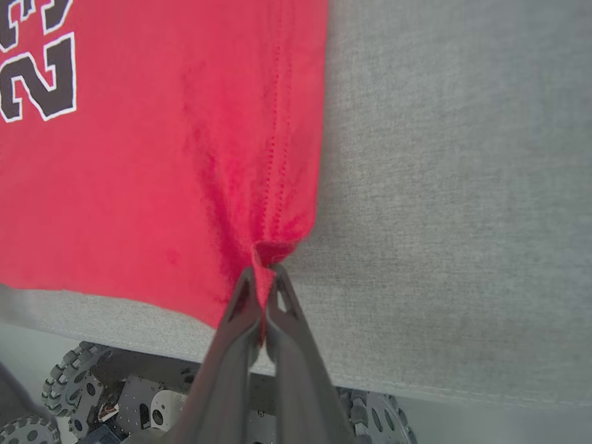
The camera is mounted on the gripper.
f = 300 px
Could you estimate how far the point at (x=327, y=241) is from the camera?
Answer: The depth is 11.7 cm.
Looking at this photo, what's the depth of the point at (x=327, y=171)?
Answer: It's roughly 11.7 cm from the lens.
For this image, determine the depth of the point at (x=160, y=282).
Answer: Around 13.8 cm.
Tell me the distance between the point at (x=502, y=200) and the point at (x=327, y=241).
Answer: Roughly 5.6 cm.
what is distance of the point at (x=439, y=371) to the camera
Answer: It's about 10.6 cm away.
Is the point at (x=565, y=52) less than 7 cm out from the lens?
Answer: No
